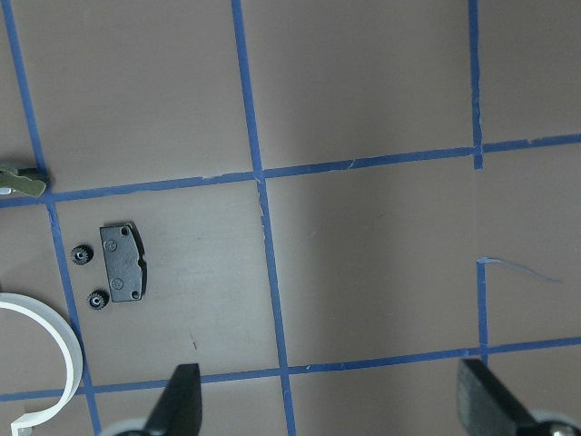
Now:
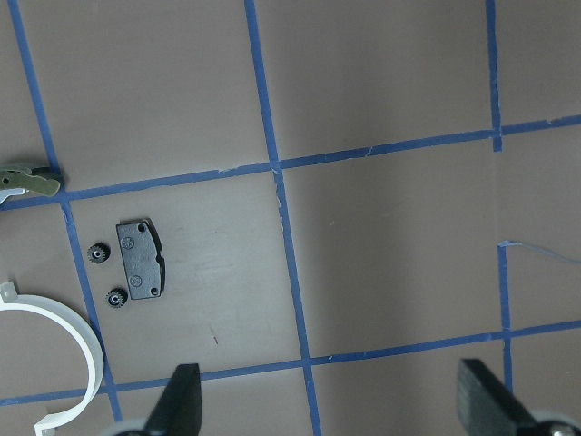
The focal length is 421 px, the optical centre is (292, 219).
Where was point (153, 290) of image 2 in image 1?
[134, 293]
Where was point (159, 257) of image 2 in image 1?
[141, 261]
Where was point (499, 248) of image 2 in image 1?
[478, 264]
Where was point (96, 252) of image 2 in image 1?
[79, 254]
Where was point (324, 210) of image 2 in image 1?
[306, 220]
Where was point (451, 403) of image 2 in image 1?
[427, 417]
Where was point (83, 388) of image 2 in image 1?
[59, 388]
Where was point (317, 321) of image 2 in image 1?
[296, 330]
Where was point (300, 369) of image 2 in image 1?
[278, 377]
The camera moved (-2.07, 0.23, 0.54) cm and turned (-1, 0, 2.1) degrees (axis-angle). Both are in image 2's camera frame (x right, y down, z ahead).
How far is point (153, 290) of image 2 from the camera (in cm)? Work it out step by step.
Match in image 1: (134, 293)
Lens distortion: small
Corrected for the turn = (134, 293) rotated by (1, 0, -2.1) degrees = (137, 291)
Shift in x = 137 - 153 = -16 px
Pixels from centre = 137 - 292 = -155 px
Depth = (focal length * move right - pixels from centre * move ahead) / shift = (421 * (-2.07) - (-155) * 0.54) / (-16) = (-871.47 - (-83.7)) / (-16) = -787.77 / (-16) = 49.2 cm
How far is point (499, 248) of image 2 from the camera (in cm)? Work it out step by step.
Match in image 1: (478, 264)
Lens distortion: small
Corrected for the turn = (478, 264) rotated by (1, 0, -2.1) degrees = (479, 250)
Shift in x = 479 - 499 = -20 px
Pixels from centre = 479 - 292 = 187 px
Depth = (focal length * move right - pixels from centre * move ahead) / shift = (421 * (-2.07) - 187 * 0.54) / (-20) = (-871.47 - 100.98) / (-20) = -972.45 / (-20) = 48.6 cm
